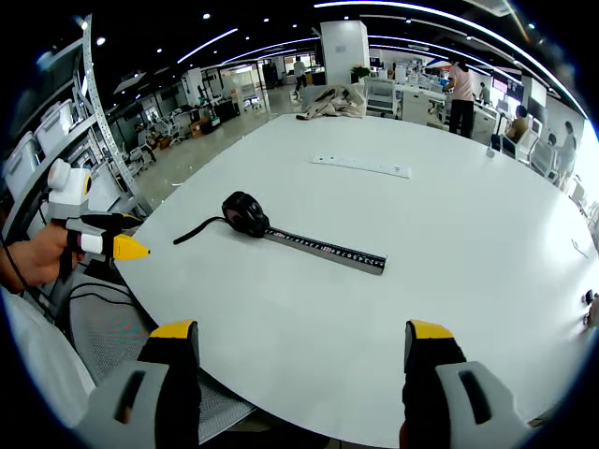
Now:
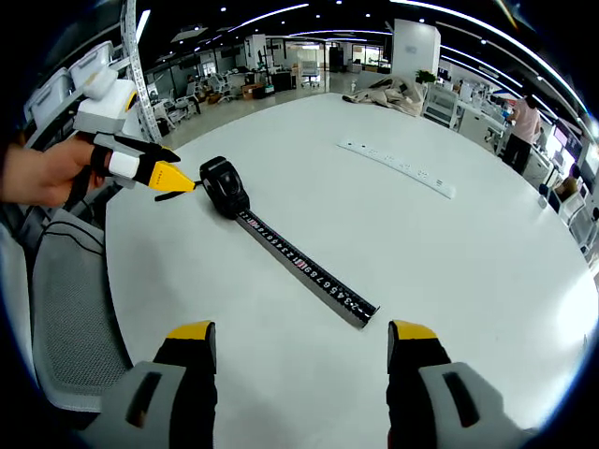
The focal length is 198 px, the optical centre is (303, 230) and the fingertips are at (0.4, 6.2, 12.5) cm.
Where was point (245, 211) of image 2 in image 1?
[269, 229]
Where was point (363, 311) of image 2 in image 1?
[379, 262]
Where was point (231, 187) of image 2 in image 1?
[256, 213]
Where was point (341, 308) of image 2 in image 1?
[363, 265]
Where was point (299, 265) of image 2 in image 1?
[326, 250]
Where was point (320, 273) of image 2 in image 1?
[342, 250]
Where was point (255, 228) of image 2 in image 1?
[284, 238]
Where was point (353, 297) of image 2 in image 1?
[368, 257]
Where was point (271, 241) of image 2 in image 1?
[300, 242]
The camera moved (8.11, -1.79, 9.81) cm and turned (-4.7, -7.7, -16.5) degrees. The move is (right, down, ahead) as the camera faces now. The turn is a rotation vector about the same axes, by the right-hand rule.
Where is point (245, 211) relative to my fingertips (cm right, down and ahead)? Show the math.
Same point in image 1: (269, 229)
Lens distortion: small
Without the rotation = (269, 229) rotated by (4.7, 7.7, 16.5) degrees = (299, 207)
Parallax in x = 299 - 245 = 54 px
Pixels from centre = 299 - 303 = -4 px
Depth = (focal length · move right - pixels from centre · move ahead) / parallax = (198 · 8.11 - (-4) · 9.81) / 54 = (1605.78 - (-39.24)) / 54 = 1645.02 / 54 = 30.5 cm
Right of the camera ≈ -9.2 cm
Down from the camera ≈ -3.0 cm
From the fingertips = (right, down, depth) - fingertips = (-9.2, -3.0, 30.5) - (0.4, 6.2, 12.5) = (-9.6, -9.2, 18.0) cm
Between the fingers? no
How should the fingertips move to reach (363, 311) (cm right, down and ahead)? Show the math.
Same point in image 1: (379, 262)
Lens distortion: too large to triangulate
Depth ≈ 18.7 cm
Right of the camera ≈ 6.3 cm
Down from the camera ≈ 8.4 cm
From the fingertips = (right, down, depth) - fingertips = (6.3, 8.4, 18.7) - (0.4, 6.2, 12.5) = (5.9, 2.2, 6.2) cm
Between the fingers? no
